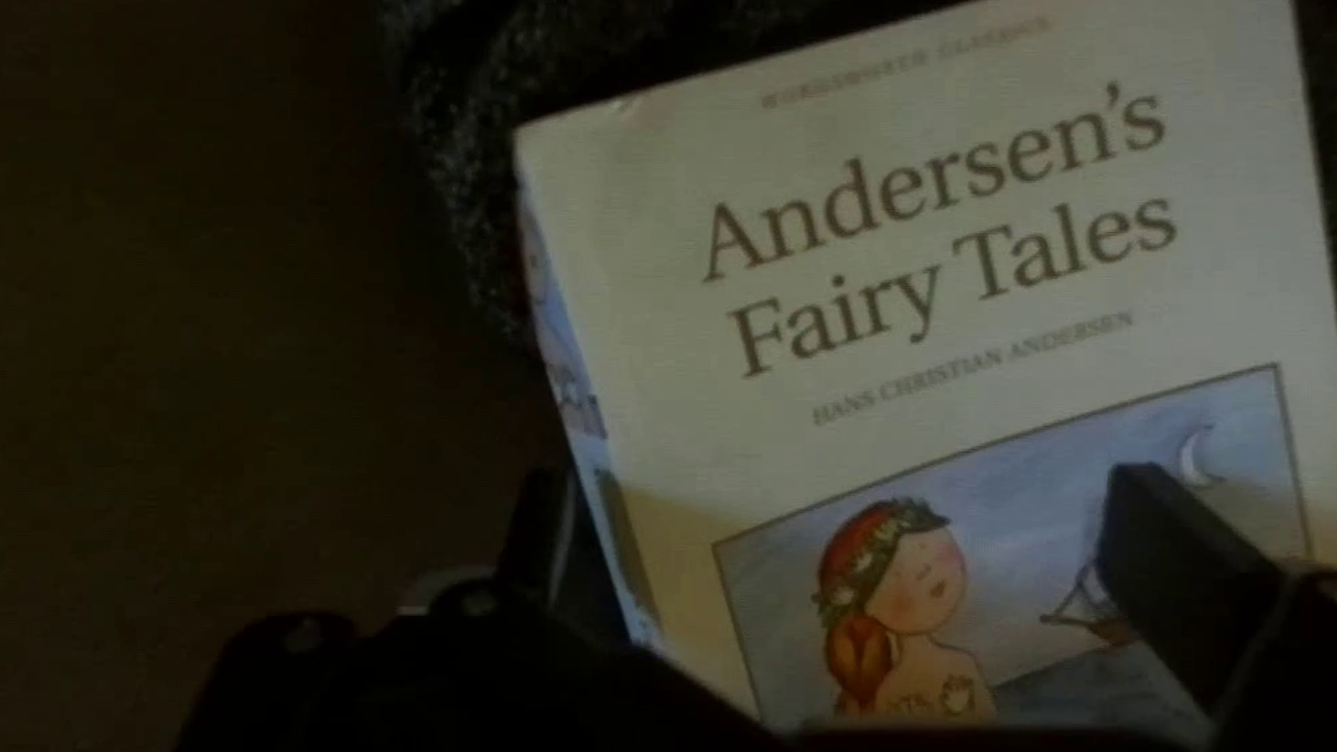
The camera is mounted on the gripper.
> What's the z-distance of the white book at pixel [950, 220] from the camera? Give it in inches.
6.4in
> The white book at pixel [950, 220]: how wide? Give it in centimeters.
13.4cm
